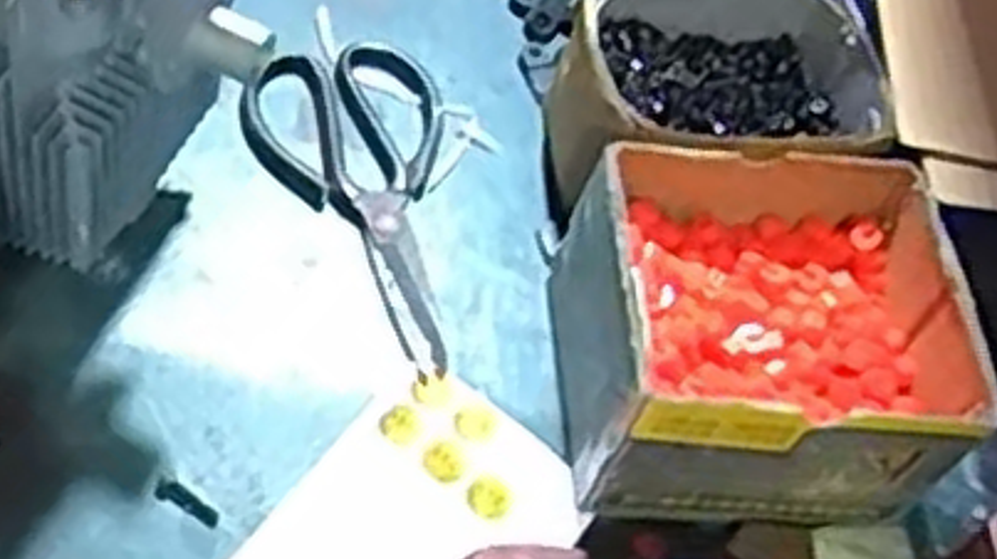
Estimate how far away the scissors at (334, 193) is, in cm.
71.9
